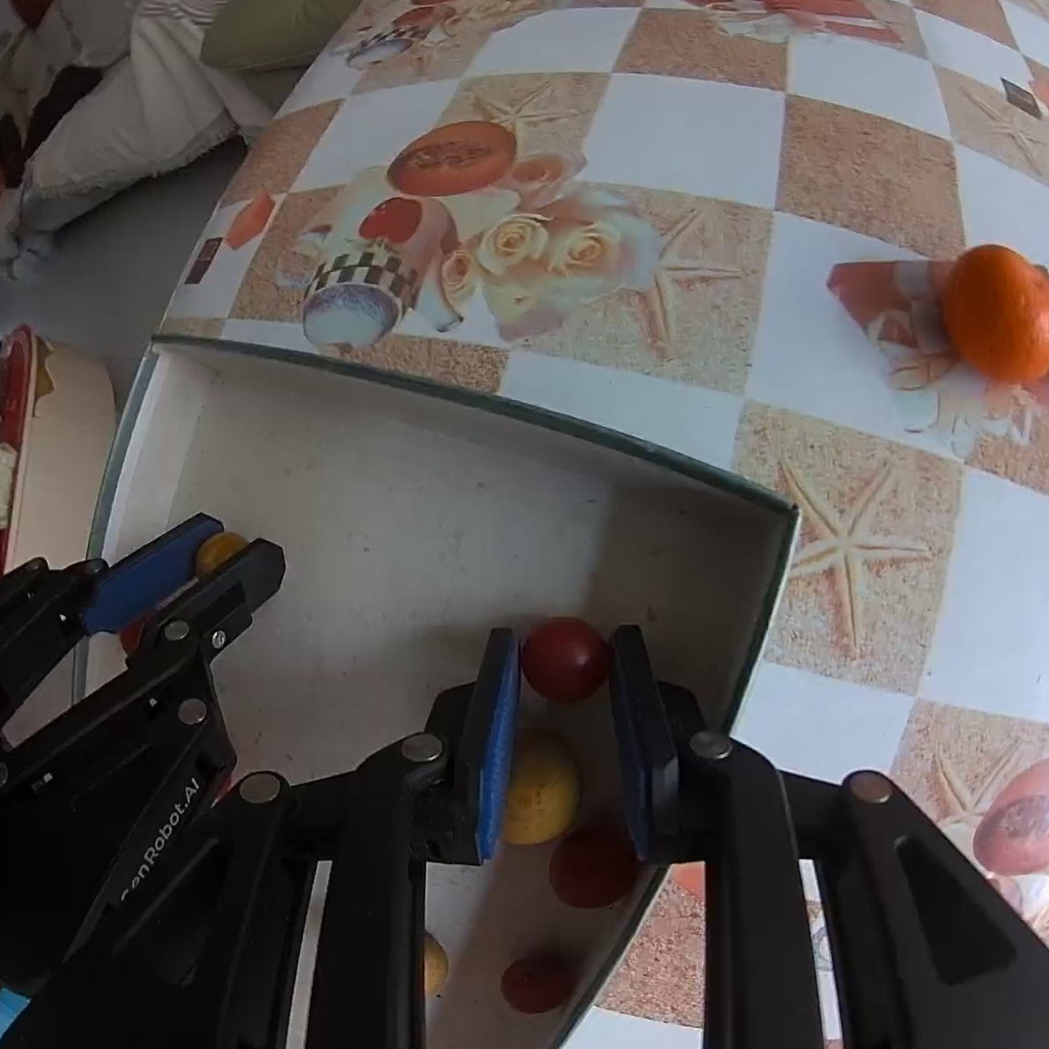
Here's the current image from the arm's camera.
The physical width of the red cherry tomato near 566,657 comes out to 1.9 centimeters.
